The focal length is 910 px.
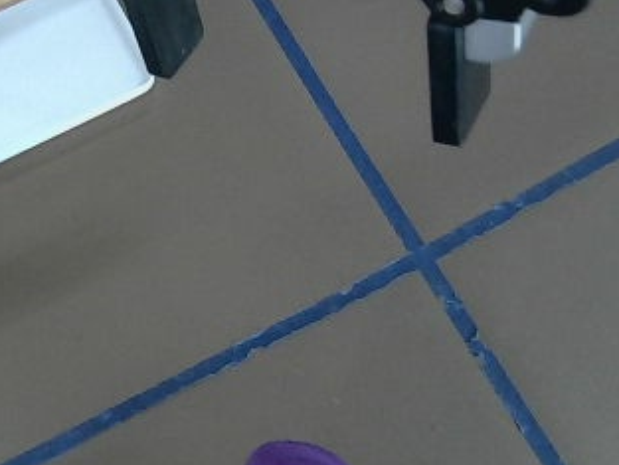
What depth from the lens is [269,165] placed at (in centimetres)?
50.9

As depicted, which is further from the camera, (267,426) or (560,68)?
(560,68)

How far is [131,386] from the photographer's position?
1.524ft

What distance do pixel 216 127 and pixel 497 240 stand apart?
165 millimetres

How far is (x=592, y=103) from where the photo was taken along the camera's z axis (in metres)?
0.53

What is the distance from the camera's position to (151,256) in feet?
1.60

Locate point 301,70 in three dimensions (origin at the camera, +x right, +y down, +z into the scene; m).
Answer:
(-0.005, -0.093, 0.529)

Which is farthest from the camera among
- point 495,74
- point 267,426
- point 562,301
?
point 495,74

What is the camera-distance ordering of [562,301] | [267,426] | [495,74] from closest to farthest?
1. [267,426]
2. [562,301]
3. [495,74]

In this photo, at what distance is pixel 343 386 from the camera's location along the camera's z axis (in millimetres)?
472

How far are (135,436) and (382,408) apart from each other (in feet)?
0.41

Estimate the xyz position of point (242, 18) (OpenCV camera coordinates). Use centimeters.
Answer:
(-4.0, -12.5, 53.8)

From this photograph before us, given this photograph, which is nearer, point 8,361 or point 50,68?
point 8,361

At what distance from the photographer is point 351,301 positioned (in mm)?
487

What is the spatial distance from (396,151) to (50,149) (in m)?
0.19

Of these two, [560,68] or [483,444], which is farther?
[560,68]

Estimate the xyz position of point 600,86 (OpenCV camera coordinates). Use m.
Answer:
(0.162, -0.082, 0.535)

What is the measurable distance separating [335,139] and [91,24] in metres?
0.16

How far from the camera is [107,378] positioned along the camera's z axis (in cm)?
46.5

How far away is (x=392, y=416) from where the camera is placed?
469 mm

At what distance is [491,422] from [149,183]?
0.22m

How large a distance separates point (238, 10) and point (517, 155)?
180mm

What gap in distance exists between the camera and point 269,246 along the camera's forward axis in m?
0.49
